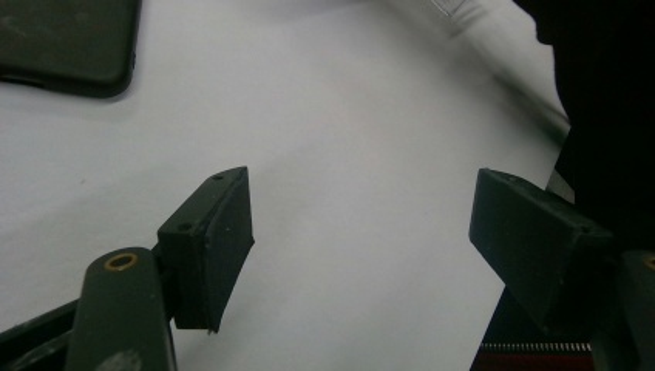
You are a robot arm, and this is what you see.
far object the point at 366,88 vs the point at 184,257	the point at 366,88
farther from lens, the point at 488,319 or the point at 498,238	the point at 488,319
the point at 394,263 observed depth	0.182 m
